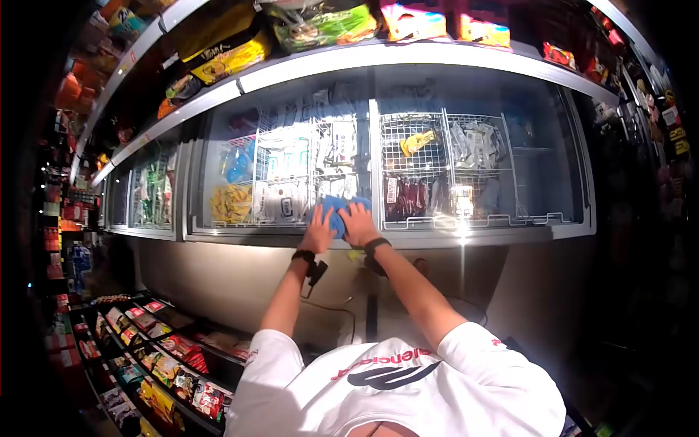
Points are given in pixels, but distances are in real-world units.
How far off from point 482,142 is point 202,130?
136.0 centimetres

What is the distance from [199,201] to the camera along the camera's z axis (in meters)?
0.893

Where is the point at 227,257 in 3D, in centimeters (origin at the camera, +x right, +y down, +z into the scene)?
(-105.1, 34.2, 156.4)

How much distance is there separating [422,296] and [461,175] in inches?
29.80

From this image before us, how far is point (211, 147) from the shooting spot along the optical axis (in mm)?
969

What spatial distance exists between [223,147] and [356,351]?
1204 mm

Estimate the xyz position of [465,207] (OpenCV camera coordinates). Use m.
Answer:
(0.508, -0.034, 0.981)

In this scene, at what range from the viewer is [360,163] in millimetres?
906

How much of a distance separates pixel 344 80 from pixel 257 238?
75.2 cm

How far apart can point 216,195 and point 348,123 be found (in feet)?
2.510

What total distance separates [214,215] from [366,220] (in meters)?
0.846

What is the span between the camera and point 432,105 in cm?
95.5

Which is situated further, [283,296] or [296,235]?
[296,235]

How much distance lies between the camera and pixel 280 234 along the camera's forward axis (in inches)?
32.33

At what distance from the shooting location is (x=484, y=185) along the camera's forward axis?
3.053 ft

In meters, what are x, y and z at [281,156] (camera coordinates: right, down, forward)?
(-0.380, -0.287, 1.034)

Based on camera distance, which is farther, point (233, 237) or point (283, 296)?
point (233, 237)

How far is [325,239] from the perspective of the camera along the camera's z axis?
0.624 m

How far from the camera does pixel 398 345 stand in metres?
0.349

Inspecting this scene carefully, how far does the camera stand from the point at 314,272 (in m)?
0.562
